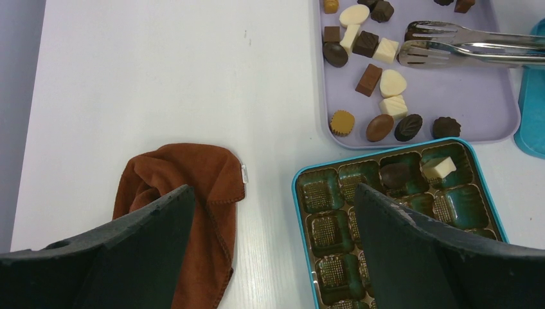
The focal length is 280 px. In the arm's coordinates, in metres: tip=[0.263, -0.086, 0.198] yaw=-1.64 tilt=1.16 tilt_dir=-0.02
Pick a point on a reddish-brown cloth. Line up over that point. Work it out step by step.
Reddish-brown cloth: pixel (197, 165)
Going straight down, the gripper lands at: (292, 214)
Error right in the image: about -0.117 m
Error up in the image: about 0.061 m
Image right, in the arm's axes = (cos(yaw), sin(yaw)) = (cos(-1.64), sin(-1.64)) = (-0.069, -0.998)
Image up, in the arm's axes = (-sin(yaw), cos(yaw)) = (0.998, -0.069)
Move = error right * image right + error up * image up = -0.117 * (-0.069, -0.998) + 0.061 * (0.998, -0.069) = (0.069, 0.113) m
New position = tip + move = (0.263, -0.086) + (0.069, 0.113) = (0.332, 0.027) m
Length of the move = sqrt(0.069^2 + 0.113^2) = 0.132 m
Already lined up (within 0.02 m)? 0.132 >= 0.02, so no
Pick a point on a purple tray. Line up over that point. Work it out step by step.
Purple tray: pixel (464, 93)
Going straight down, the gripper lands at: (292, 214)
Error right in the image: about 0.215 m
Error up in the image: about 0.140 m
Image right, in the arm's axes = (cos(yaw), sin(yaw)) = (cos(-1.64), sin(-1.64)) = (-0.069, -0.998)
Image up, in the arm's axes = (-sin(yaw), cos(yaw)) = (0.998, -0.069)
Move = error right * image right + error up * image up = 0.215 * (-0.069, -0.998) + 0.140 * (0.998, -0.069) = (0.125, -0.224) m
New position = tip + move = (0.263, -0.086) + (0.125, -0.224) = (0.388, -0.310) m
Length of the move = sqrt(0.125^2 + (-0.224)^2) = 0.257 m
Already lined up (within 0.02 m)? 0.257 >= 0.02, so no
